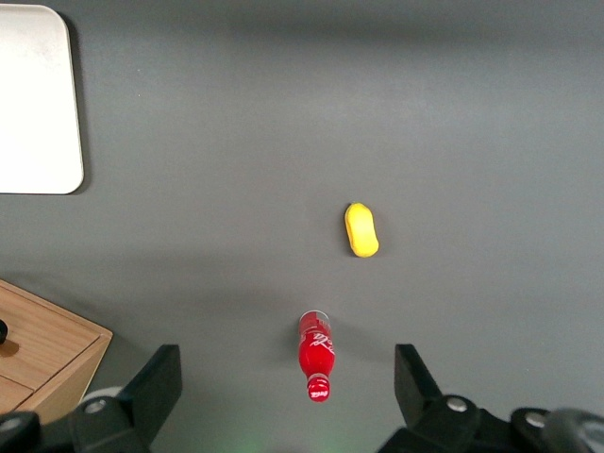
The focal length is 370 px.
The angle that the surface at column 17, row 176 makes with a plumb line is 90°.
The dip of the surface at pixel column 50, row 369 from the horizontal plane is 89°.
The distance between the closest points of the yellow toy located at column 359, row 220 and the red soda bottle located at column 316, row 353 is 11.7 centimetres.
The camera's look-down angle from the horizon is 79°.
